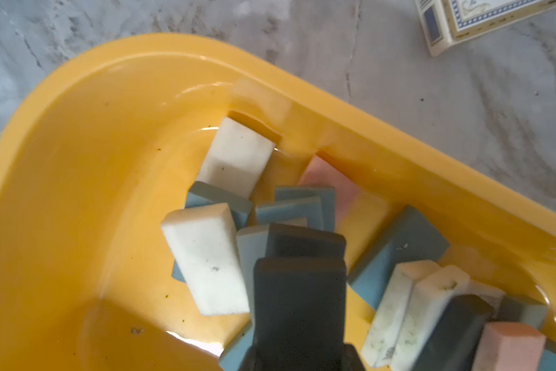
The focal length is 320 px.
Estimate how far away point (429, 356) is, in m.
0.12
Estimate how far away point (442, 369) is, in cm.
11.8
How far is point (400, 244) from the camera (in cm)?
14.2
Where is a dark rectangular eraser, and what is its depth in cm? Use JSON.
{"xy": [300, 286], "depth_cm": 8.5}
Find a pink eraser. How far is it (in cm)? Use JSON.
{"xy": [510, 346], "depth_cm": 11.8}
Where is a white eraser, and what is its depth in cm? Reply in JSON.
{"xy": [198, 229], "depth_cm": 11.5}
